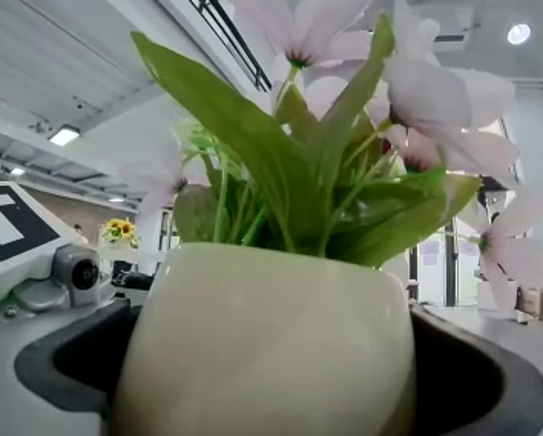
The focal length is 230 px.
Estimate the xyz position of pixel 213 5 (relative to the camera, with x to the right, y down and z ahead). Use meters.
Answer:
(-0.607, -2.227, 1.809)

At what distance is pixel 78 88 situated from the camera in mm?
1667

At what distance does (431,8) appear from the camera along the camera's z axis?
271.6cm

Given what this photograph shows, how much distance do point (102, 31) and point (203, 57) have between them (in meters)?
0.804

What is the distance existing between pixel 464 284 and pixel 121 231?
5.350m

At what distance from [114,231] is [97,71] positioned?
1585 mm

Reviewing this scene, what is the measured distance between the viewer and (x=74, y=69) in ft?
4.661

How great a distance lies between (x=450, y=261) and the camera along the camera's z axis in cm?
392.5

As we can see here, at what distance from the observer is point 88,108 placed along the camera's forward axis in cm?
198.8

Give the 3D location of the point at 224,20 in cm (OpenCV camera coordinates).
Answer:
(-53.8, -226.1, 208.0)

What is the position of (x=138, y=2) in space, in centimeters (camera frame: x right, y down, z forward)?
(-79.4, -125.9, 90.6)

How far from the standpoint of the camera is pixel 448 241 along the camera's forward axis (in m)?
4.004

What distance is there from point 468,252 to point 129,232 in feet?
17.631

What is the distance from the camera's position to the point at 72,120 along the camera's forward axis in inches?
84.62

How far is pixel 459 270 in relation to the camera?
12.476ft

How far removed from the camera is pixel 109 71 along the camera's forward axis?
60.03 inches
